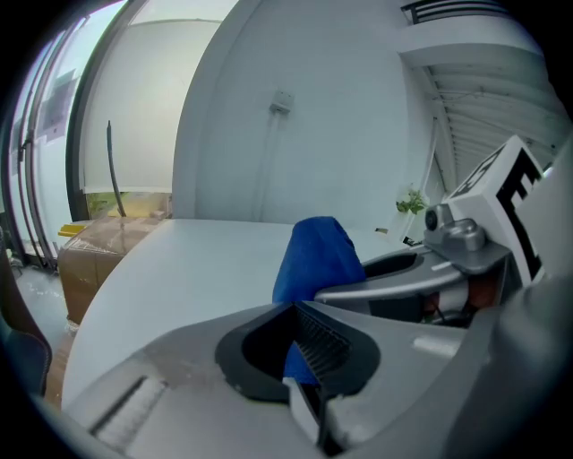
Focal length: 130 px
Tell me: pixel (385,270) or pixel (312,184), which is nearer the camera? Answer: It's pixel (385,270).
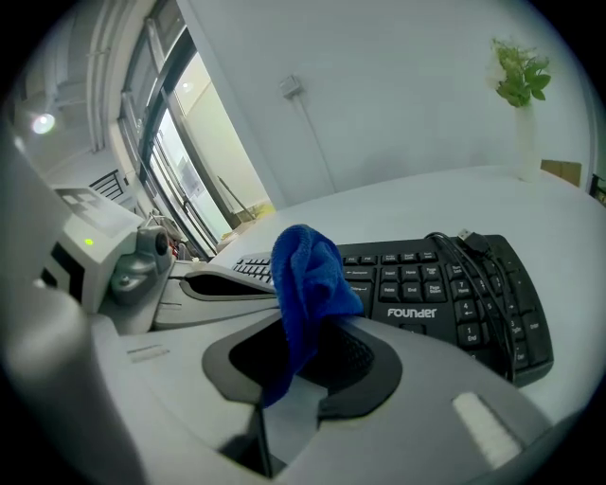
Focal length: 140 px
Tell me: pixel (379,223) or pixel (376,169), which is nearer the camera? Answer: It's pixel (379,223).
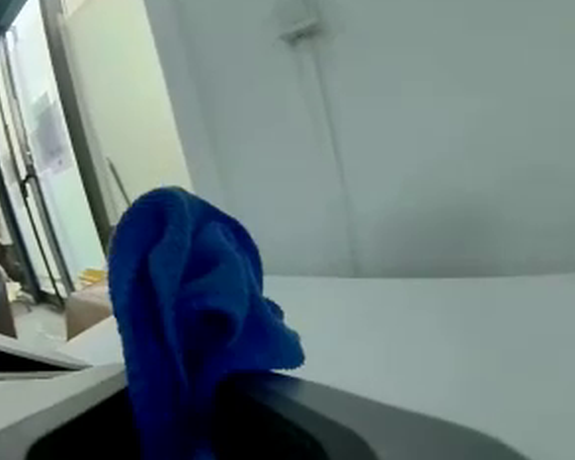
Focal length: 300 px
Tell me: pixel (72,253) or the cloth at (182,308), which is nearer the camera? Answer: It's the cloth at (182,308).
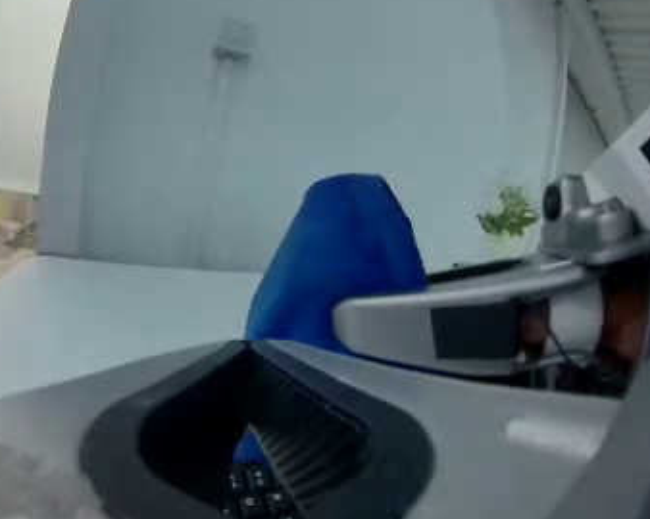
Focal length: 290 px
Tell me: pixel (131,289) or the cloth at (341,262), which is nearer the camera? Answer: It's the cloth at (341,262).
